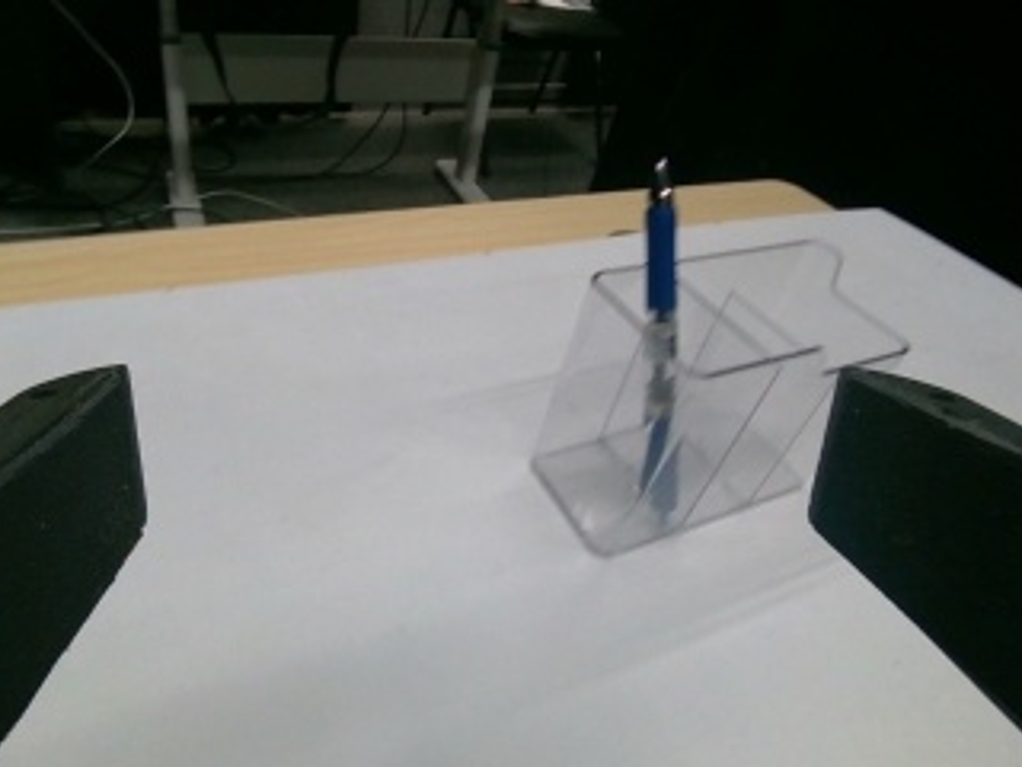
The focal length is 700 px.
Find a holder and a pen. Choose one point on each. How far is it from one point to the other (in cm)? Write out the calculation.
Holder: pixel (742, 433), depth ≈ 25.9 cm
Pen: pixel (662, 254), depth ≈ 25.8 cm
Gap in the image plane ≈ 7.3 cm
Depth gap = 25.9 - 25.8 = 0.1 cm
Total distance = sqrt(gap in the image plane^2 + depth gap^2) = sqrt(7.3^2 + 0.1^2) = 7.3 cm
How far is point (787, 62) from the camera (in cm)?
124.8
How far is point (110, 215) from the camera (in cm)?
163.5
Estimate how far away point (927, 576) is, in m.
0.079
